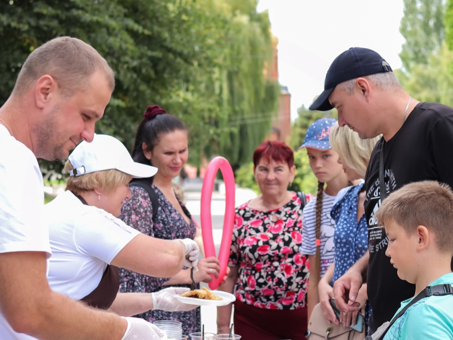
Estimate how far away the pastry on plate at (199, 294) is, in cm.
283.6
